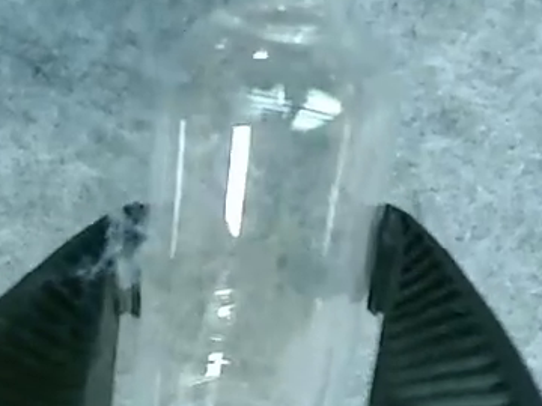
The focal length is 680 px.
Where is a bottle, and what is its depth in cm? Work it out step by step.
Location: (271, 155)
Edge pixels: (152, 176), (374, 206)
Size in pixels = sqrt((374 - 152)^2 + (206 - 176)^2) = 224 px
True size: about 4.4 cm
Depth = focal length * true size / size in pixels = 680 * 4.4 / 224 = 13.4 cm
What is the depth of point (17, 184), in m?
0.14
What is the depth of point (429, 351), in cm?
9.0
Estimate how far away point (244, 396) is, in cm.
14.4
